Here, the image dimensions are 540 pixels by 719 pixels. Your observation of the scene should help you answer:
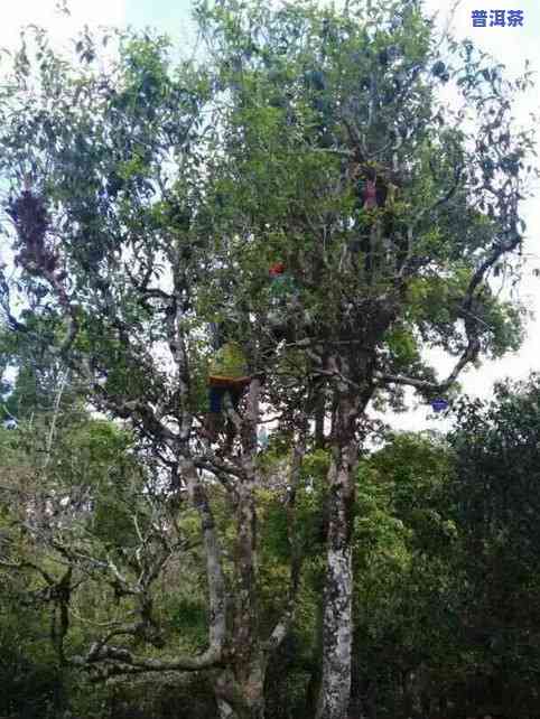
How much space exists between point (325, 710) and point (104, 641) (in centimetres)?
297

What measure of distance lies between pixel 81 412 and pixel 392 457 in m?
8.11

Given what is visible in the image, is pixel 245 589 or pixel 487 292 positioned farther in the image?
pixel 487 292

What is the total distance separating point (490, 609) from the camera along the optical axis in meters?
9.26

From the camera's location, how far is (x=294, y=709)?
46.8 feet

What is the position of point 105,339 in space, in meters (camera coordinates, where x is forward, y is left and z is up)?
(10.16, 2.30, 0.27)

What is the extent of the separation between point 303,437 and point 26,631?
6105mm

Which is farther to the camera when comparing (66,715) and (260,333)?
(66,715)

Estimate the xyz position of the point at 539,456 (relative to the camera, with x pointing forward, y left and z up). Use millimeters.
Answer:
(9008, -3342, -1202)

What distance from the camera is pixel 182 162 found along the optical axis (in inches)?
389

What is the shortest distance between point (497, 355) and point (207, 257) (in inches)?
396

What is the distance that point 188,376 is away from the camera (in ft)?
32.6

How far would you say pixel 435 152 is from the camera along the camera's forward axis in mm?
9945

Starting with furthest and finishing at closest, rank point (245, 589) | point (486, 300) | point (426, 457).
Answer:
1. point (426, 457)
2. point (486, 300)
3. point (245, 589)

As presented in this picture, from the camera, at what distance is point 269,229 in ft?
31.4

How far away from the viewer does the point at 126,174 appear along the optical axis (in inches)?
366

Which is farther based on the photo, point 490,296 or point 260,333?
point 490,296

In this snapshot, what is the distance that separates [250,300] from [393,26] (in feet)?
14.0

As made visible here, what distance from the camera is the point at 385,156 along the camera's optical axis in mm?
10305

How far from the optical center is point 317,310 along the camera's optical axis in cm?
948

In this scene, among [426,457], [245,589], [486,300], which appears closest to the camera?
[245,589]

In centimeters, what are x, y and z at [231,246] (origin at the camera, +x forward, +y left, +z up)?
(957, 51, 148)

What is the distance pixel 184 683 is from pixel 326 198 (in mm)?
8514
